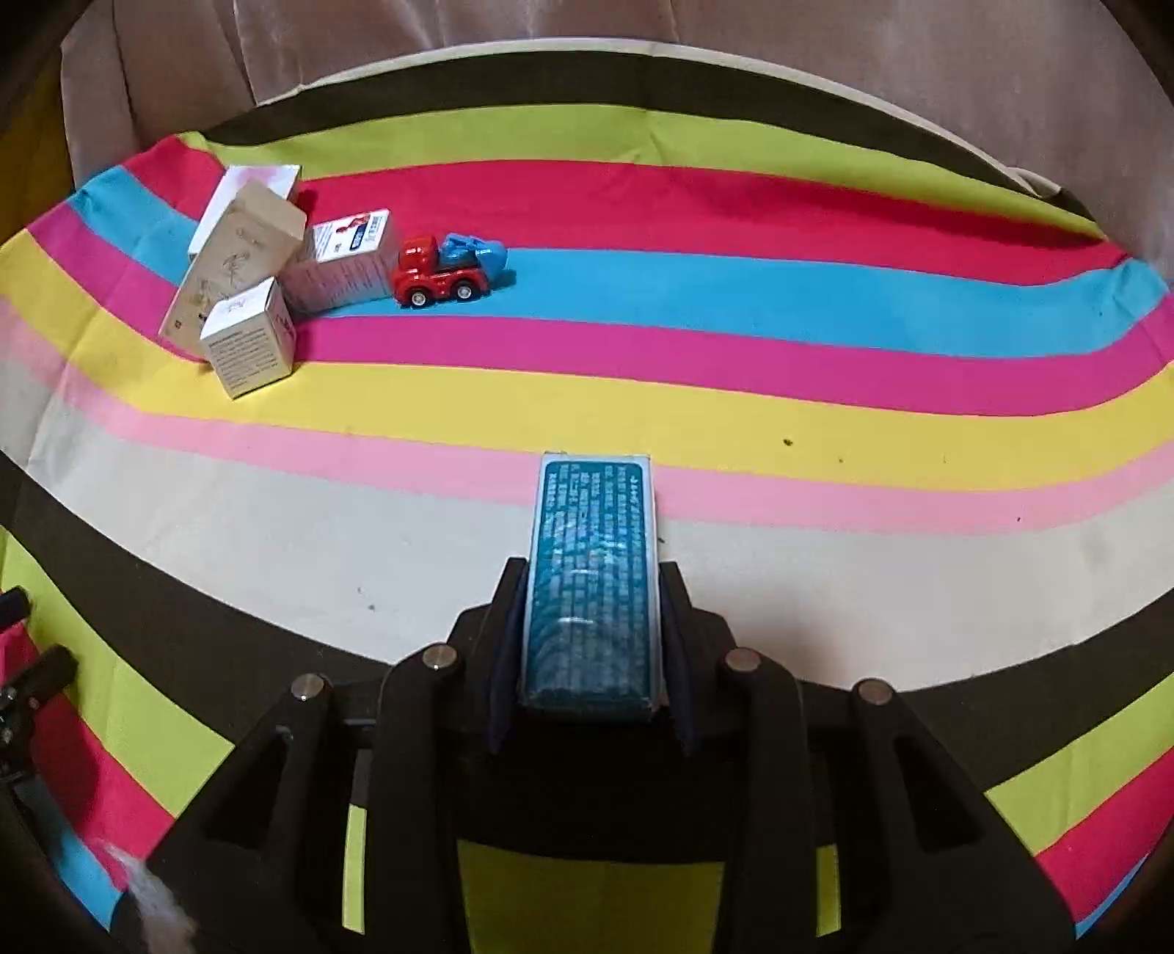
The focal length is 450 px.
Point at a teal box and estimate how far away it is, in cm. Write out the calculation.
Pixel: (594, 580)
Endpoints: (527, 585), (659, 589)
Apparent size = √((659 − 527)² + (589 − 585)²) = 132 px
True size ≈ 3.1 cm
Depth = focal length × true size / apparent size = 450 × 3.1 / 132 = 10.6 cm
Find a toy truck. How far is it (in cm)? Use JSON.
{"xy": [447, 268], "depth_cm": 21.6}
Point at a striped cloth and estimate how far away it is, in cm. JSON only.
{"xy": [806, 411], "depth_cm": 17.3}
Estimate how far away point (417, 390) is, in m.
0.18
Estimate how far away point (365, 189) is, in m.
0.25
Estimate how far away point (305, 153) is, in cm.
23.7
